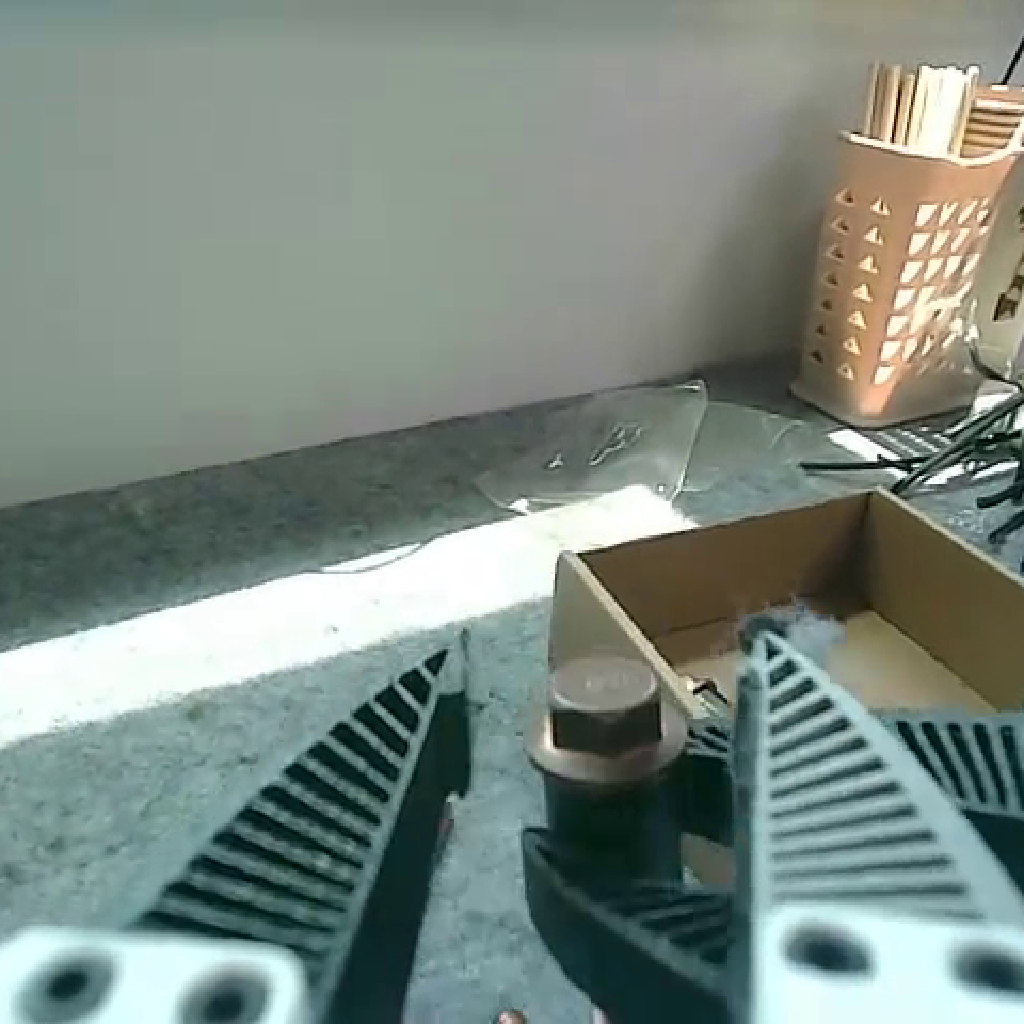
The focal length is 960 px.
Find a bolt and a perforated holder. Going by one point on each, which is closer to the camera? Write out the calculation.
Bolt: pixel (604, 698), depth ≈ 12.6 cm
Perforated holder: pixel (909, 214), depth ≈ 52.6 cm
Compare the depths: 12.6 < 52.6
Closer to the camera: bolt
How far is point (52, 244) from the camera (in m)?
0.411
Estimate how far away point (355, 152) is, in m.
0.461
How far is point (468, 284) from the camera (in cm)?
52.7
